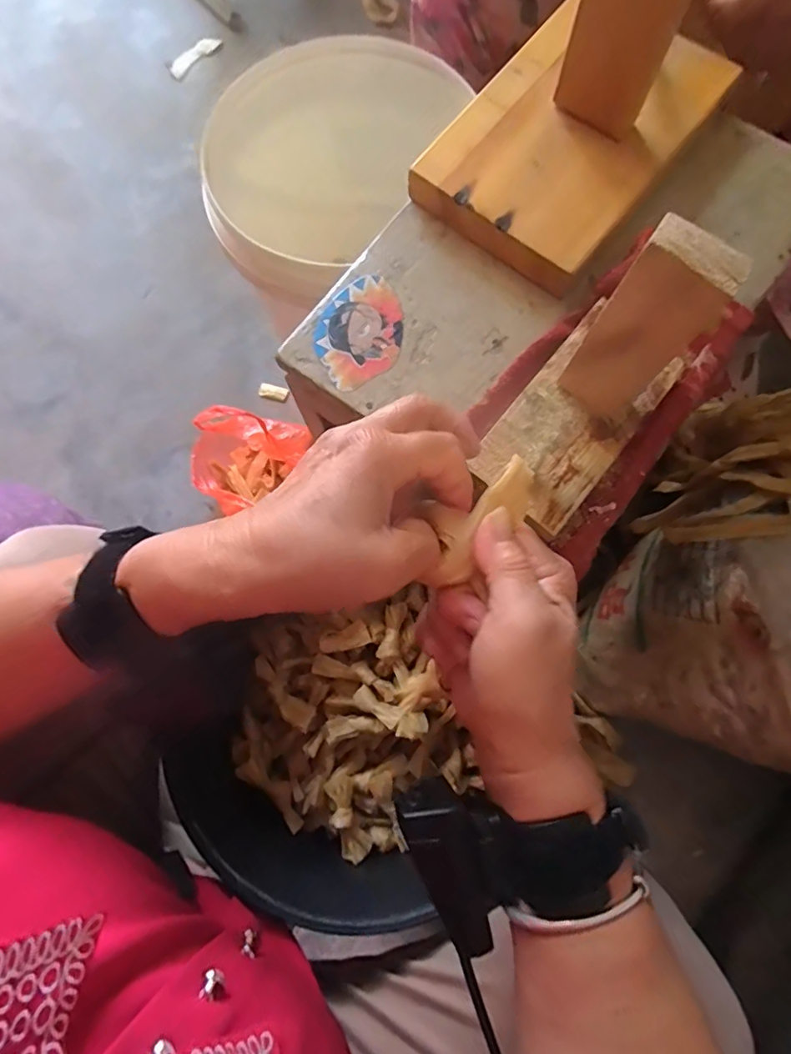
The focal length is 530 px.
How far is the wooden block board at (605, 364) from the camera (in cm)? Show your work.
Opposite edges: (731, 248), (527, 514)
True size ≈ 17.1 cm
Size in the image = √((731 - 527)² + (514 - 248)²) = 335 px
Depth = focal length × true size / size in the image = 530 × 17.1 / 335 = 27.1 cm
